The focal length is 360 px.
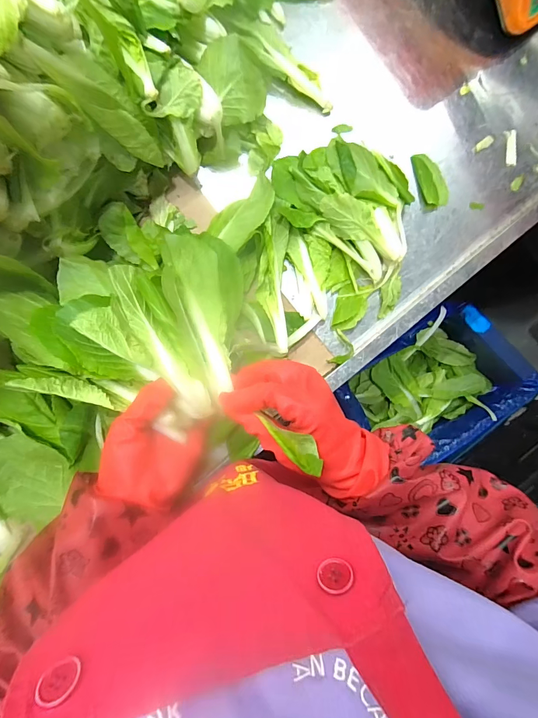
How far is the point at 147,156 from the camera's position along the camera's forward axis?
345 millimetres

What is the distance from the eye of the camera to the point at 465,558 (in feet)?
0.85

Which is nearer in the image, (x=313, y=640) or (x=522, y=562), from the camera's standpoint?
(x=313, y=640)

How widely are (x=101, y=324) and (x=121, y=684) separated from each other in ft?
0.73

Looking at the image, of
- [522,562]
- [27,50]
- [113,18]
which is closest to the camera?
[27,50]

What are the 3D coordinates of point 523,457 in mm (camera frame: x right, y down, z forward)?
(669, 261, 935)

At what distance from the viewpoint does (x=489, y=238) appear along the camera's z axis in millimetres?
441

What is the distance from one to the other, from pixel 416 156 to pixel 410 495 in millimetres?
398

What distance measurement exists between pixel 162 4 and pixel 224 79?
76mm

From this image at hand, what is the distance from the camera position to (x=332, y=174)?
1.323 ft

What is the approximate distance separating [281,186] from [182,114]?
122 millimetres

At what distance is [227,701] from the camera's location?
0.525ft

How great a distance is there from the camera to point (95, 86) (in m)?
0.27

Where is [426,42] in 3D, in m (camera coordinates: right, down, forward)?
(0.193, -0.389, 0.436)

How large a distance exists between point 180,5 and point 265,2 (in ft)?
0.51

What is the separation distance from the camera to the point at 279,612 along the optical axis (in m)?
0.18

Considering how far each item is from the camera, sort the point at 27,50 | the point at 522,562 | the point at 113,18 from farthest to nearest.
the point at 113,18, the point at 522,562, the point at 27,50

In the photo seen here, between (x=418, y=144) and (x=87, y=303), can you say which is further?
(x=418, y=144)

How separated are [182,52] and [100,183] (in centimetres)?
15.3

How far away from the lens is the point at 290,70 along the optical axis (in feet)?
1.33

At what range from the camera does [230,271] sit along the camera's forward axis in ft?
1.25

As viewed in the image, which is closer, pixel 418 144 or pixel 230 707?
pixel 230 707

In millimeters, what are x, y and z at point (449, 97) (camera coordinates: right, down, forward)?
(223, -325, 440)
